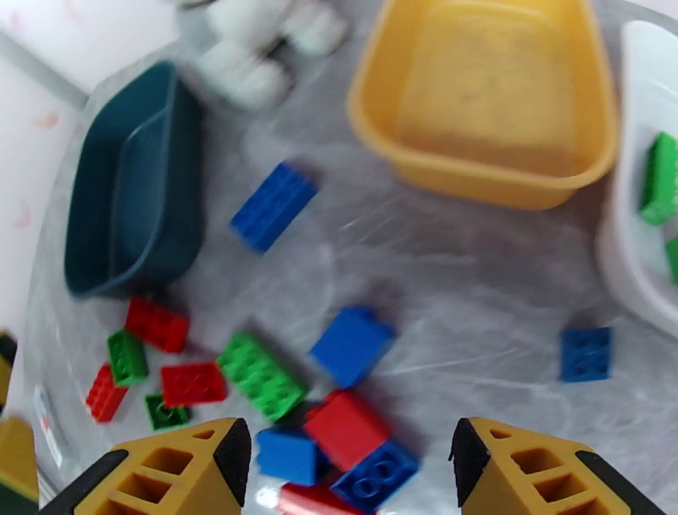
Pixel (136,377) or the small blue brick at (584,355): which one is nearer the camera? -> small blue brick at (584,355)
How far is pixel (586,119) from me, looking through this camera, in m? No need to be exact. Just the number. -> 0.19
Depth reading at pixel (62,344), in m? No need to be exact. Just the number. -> 0.34
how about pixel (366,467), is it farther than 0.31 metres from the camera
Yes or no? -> no
